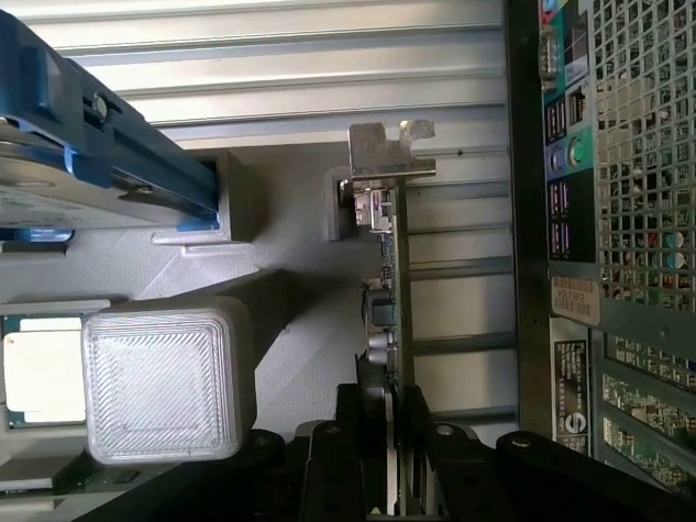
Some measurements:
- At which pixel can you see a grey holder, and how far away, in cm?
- (221, 370), 7.7 centimeters
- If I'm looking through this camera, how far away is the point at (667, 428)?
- 20.6 centimeters
